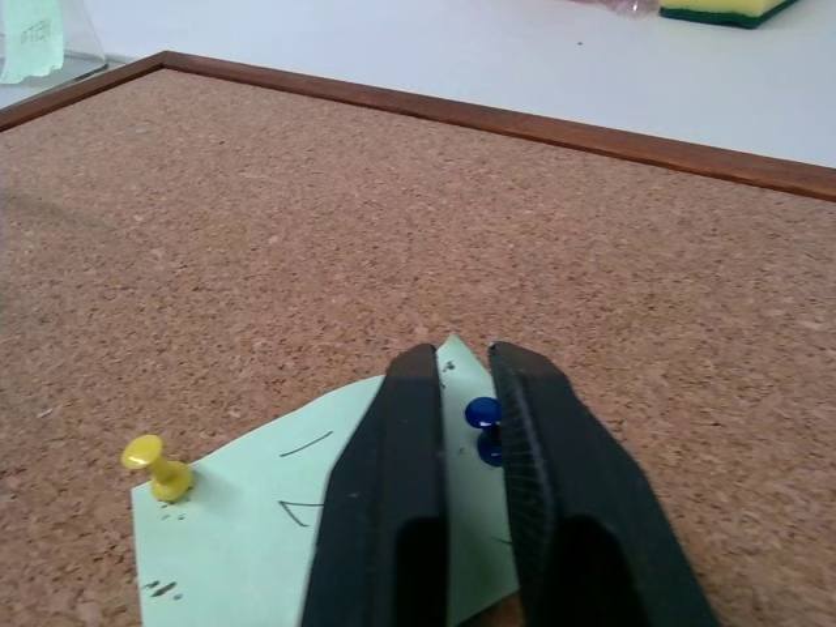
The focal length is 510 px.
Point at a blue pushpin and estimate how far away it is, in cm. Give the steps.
Location: (483, 412)
Edges: (483, 397), (483, 460)
Size in the image = 460 - 397 = 63 px
Real size ≈ 1.2 cm
Distance from the camera = focal length × real size / size in the image = 510 × 1.2 / 63 = 9.7 cm
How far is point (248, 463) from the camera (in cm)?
10.1
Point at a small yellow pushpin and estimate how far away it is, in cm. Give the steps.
Location: (144, 453)
Edges: (131, 441), (183, 493)
Size in the image = √((183 - 131)² + (493 - 441)²) = 74 px
Real size ≈ 1.4 cm
Distance from the camera = focal length × real size / size in the image = 510 × 1.4 / 74 = 9.6 cm
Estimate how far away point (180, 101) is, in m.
0.248
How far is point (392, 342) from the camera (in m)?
0.122
